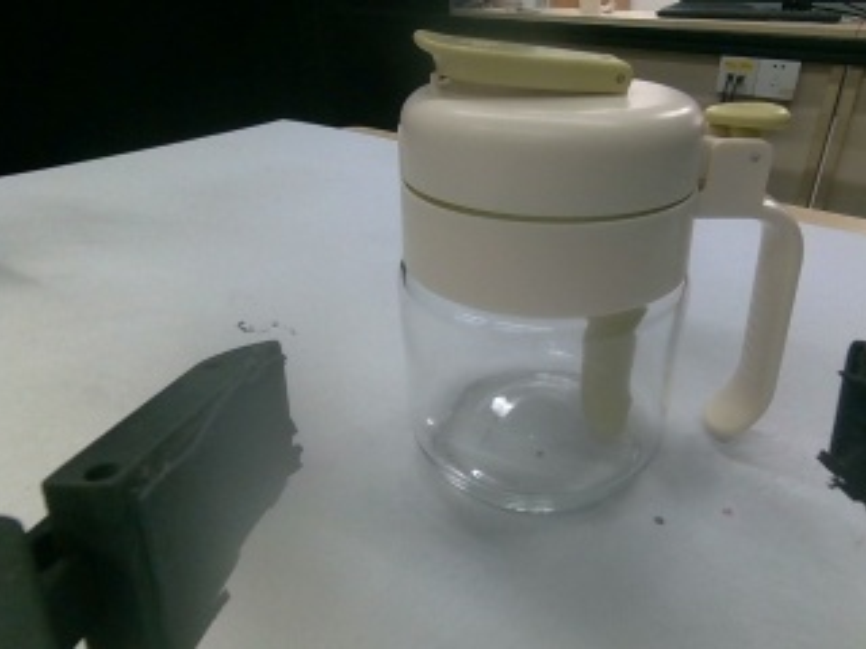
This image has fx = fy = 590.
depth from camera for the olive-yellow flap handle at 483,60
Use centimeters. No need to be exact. 13 centimeters
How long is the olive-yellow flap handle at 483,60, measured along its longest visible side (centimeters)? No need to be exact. 5 centimeters
